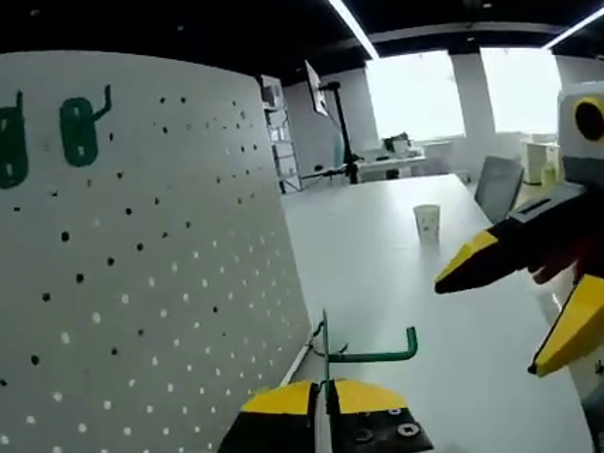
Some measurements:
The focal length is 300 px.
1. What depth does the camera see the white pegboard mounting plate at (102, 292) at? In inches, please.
Approx. 6.0 in
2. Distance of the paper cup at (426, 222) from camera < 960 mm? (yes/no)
Yes
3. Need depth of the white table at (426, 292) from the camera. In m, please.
Approx. 0.478 m
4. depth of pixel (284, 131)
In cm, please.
Approx. 451.6 cm
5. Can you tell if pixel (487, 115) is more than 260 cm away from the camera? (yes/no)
Yes
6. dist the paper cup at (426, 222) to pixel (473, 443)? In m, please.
Approx. 0.571 m
